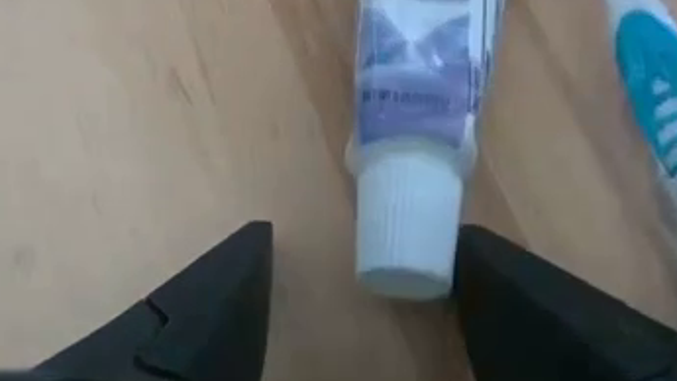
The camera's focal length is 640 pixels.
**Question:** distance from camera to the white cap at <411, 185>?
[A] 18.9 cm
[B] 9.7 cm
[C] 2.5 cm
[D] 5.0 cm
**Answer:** [B]

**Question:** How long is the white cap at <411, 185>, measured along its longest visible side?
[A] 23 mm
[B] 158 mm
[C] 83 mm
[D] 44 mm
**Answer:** [A]

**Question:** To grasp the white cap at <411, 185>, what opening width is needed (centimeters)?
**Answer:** 1.5 cm

